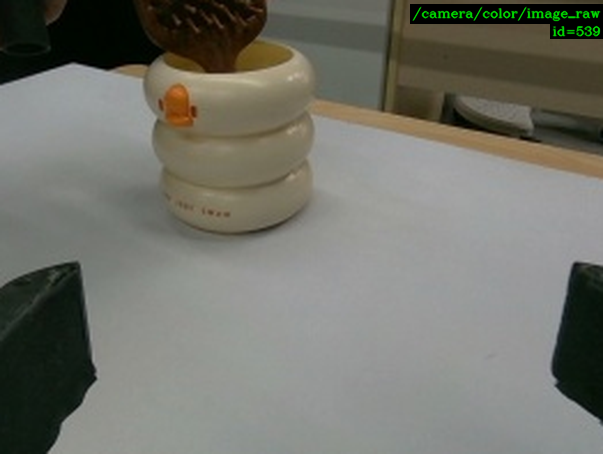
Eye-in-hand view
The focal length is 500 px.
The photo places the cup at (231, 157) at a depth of 28 centimeters.
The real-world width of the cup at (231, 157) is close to 10 centimeters.
